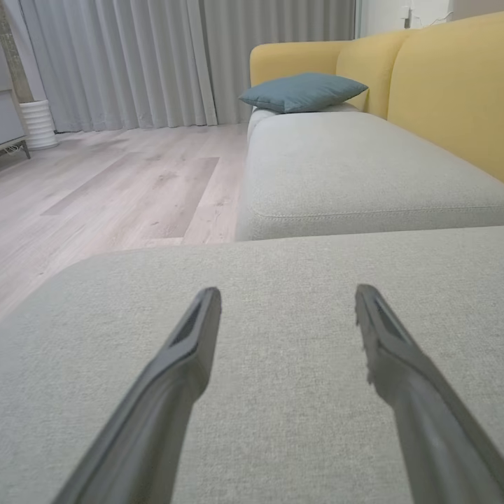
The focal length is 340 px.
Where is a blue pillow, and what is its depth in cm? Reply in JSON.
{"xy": [306, 92], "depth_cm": 156.4}
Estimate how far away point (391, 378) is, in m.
0.08
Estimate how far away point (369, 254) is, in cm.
39.2
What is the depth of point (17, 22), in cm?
287.3
